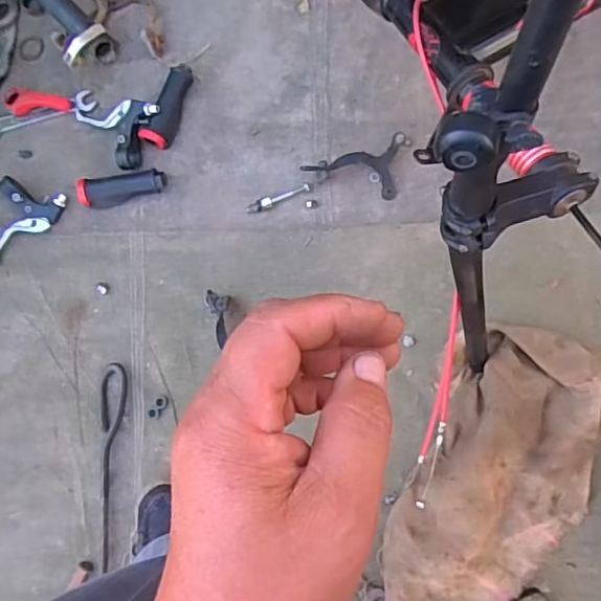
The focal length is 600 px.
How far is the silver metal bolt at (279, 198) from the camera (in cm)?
72.5
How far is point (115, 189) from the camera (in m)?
0.722
